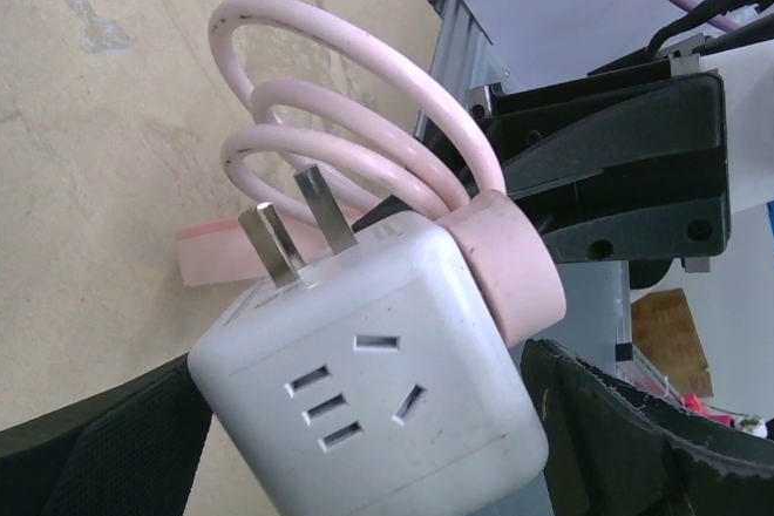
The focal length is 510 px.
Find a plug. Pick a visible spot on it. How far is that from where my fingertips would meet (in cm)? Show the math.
Where the fingertips would meet: at (378, 348), depth ≈ 14.8 cm
Plug: at (358, 379), depth ≈ 9.1 cm
Forward = object depth - fingertip depth = 9.1 - 14.8 = -5.7 cm
Right of the fingertips ≈ -0.1 cm
Down from the fingertips ≈ -0.4 cm
Straight-line distance = sqrt(forward^2 + right^2 + down^2) = sqrt((-5.7)^2 + (-0.1)^2 + (-0.4)^2) = 5.7 cm
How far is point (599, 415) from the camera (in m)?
0.105
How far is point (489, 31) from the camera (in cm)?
68.9
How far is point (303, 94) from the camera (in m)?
0.122
